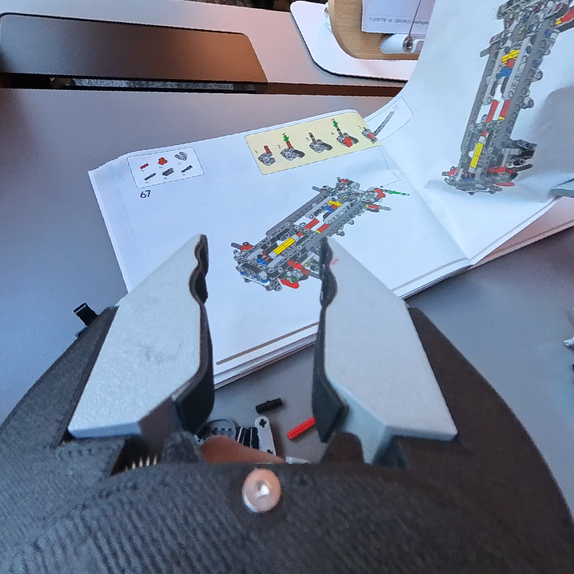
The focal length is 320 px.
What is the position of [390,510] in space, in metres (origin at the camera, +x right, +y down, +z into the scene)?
(0.015, 0.033, 0.051)

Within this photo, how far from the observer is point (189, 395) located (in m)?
0.07

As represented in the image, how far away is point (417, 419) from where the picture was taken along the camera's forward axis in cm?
6.8

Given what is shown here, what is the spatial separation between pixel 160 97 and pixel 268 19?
0.23 m

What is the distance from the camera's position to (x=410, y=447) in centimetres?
6.3

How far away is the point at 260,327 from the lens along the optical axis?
0.22 meters

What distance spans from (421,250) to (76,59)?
366mm

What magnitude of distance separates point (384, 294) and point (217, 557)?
7.5cm

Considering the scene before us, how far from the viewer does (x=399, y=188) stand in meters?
0.30

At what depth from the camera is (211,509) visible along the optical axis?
4.9cm

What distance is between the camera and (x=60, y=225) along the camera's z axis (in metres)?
0.21

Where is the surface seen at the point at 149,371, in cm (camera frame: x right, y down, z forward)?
(-3.2, 1.9, 7.2)

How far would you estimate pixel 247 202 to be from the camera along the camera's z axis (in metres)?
0.26

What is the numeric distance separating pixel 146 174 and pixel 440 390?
25.3cm

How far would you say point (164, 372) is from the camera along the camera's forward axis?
73 mm

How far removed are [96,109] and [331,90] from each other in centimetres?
26.6

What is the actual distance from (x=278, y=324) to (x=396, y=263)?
0.11 meters

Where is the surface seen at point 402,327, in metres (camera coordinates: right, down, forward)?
(0.031, 0.010, 0.089)
